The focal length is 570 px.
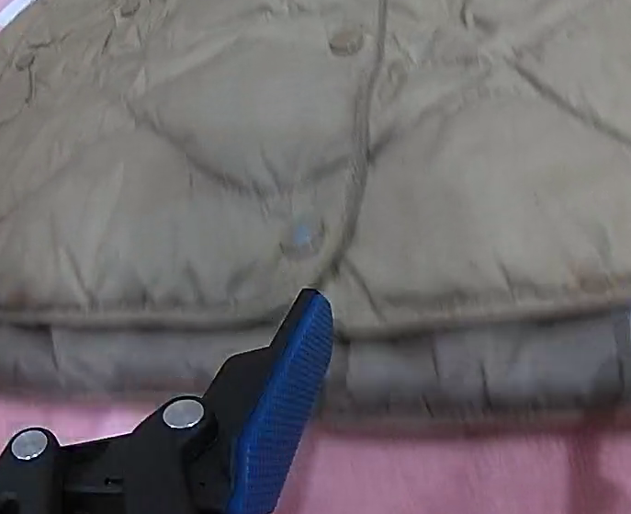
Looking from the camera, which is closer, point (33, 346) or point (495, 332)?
point (495, 332)

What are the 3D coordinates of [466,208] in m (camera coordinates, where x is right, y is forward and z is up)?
(0.039, 0.144, 0.012)

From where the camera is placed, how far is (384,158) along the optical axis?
0.159 meters

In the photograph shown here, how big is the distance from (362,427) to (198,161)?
0.302ft

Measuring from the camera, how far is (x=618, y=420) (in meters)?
0.128

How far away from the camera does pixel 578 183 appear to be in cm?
13.7

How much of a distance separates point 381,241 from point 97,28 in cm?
23.0

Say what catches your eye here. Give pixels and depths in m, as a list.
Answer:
- tan quilted jacket [443,110]: 0.163 m

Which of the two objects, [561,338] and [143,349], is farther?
[143,349]

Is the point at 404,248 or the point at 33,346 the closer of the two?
the point at 404,248

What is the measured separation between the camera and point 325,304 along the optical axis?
0.381 feet

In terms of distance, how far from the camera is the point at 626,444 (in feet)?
0.409

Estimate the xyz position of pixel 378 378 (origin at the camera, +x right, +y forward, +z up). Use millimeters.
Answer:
(15, 139, -30)

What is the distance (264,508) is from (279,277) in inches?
3.02

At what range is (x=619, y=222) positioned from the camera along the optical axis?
0.420 ft

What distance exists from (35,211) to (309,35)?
0.391ft

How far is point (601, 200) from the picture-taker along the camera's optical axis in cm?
13.2

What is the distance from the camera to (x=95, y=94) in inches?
8.95
